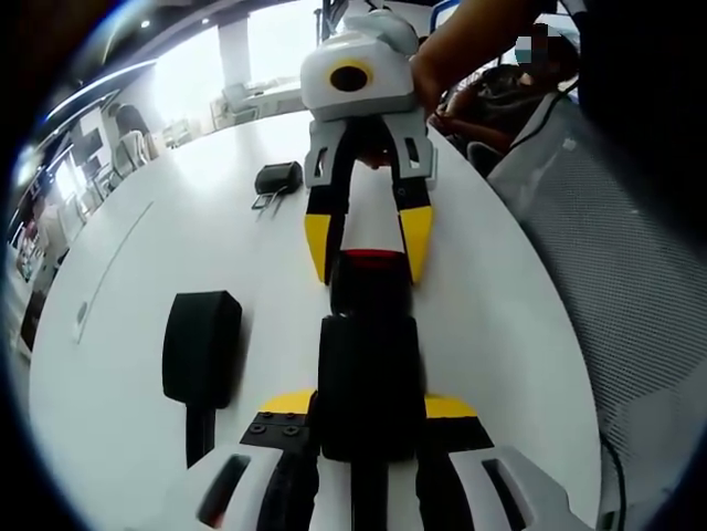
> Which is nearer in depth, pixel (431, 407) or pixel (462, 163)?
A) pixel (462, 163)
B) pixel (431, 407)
B
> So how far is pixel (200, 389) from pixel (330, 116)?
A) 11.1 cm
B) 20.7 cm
B
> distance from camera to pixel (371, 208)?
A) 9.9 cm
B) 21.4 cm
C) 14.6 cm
B
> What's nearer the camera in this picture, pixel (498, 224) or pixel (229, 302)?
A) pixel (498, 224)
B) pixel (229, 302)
B
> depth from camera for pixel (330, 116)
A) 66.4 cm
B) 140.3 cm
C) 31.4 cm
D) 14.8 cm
D
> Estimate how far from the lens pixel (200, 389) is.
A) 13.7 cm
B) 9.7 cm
B
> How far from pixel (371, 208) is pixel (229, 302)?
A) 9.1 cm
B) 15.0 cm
B
